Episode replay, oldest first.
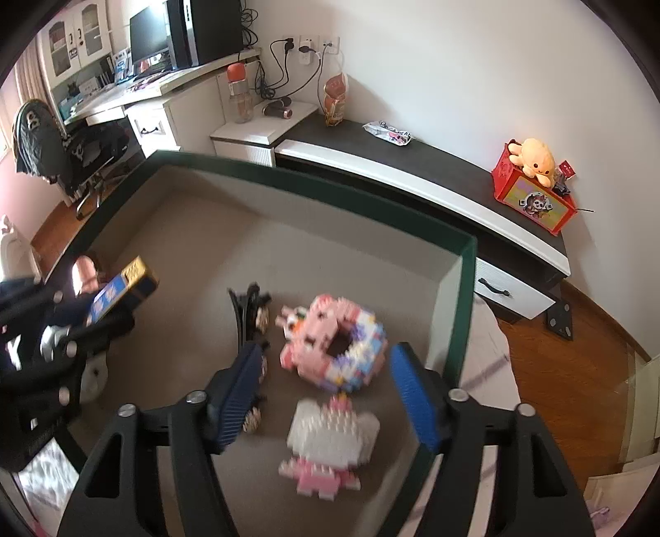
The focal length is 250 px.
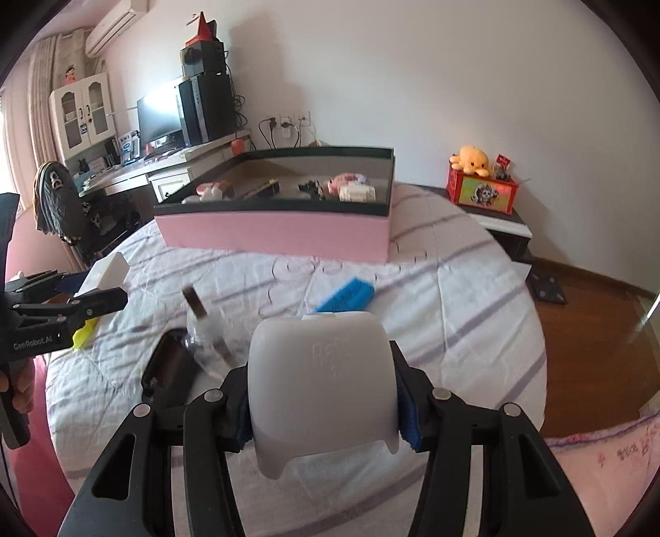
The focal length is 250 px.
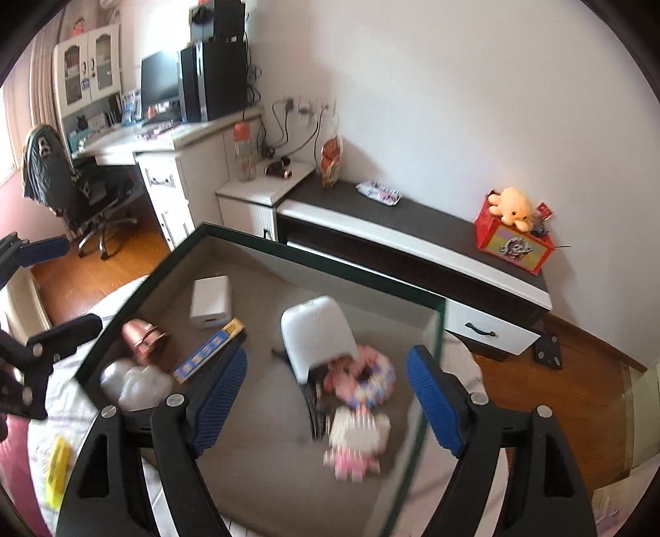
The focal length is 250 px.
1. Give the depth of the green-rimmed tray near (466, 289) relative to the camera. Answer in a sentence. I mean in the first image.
Along the camera's viewing axis, the green-rimmed tray near (466, 289) is 12.5 cm out.
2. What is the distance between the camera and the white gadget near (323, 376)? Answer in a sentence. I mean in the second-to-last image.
The picture puts the white gadget near (323, 376) at a depth of 7.5 cm.
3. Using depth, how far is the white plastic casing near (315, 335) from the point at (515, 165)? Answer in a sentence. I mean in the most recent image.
distance from the white plastic casing near (315, 335) to the point at (515, 165) is roughly 110.0 cm
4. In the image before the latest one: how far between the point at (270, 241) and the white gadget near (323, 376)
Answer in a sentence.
The distance of the point at (270, 241) from the white gadget near (323, 376) is about 19.1 cm.
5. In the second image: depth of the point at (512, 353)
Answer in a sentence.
The depth of the point at (512, 353) is 13.9 cm.
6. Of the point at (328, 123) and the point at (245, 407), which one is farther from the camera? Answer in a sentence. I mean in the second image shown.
Of the point at (245, 407) and the point at (328, 123), the one farther from the camera is the point at (328, 123).
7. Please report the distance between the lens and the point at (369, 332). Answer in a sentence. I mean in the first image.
The point at (369, 332) has a depth from the camera of 13.7 cm.
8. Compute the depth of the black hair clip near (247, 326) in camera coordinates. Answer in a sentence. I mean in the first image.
The black hair clip near (247, 326) appears at a camera distance of 14.7 cm.
